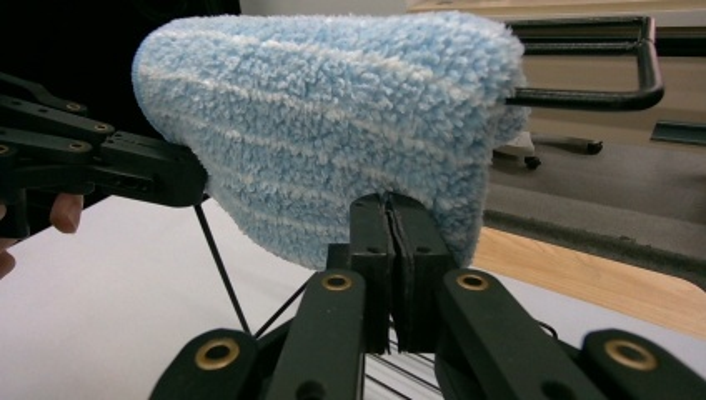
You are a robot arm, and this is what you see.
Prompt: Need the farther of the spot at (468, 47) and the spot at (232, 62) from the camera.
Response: The spot at (232, 62) is the farther one.

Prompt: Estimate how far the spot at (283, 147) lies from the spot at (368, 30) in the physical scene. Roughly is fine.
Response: Best guess: 5 cm.

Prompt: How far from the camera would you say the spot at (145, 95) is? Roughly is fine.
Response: The spot at (145, 95) sits about 16 cm away.

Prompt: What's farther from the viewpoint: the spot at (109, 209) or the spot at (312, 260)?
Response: The spot at (109, 209) is more distant.

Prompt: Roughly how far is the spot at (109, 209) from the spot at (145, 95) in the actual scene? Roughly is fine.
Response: Close to 54 cm.

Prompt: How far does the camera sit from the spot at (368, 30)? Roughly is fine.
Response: Roughly 12 cm.

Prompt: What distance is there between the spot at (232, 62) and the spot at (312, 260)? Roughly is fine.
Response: Approximately 8 cm.

